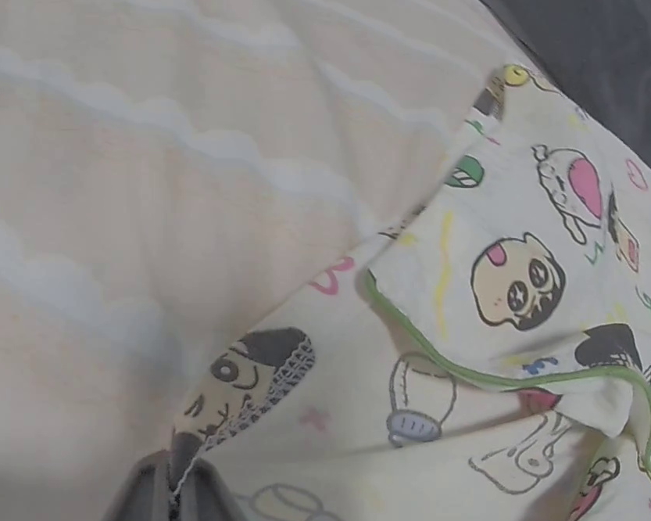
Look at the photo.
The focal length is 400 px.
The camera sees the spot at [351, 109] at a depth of 0.182 m.
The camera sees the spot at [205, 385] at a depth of 0.098 m.
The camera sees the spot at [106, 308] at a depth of 0.100 m.
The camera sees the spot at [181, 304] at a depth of 0.111 m.
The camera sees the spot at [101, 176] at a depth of 0.118 m.
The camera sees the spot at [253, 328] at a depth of 0.113 m.
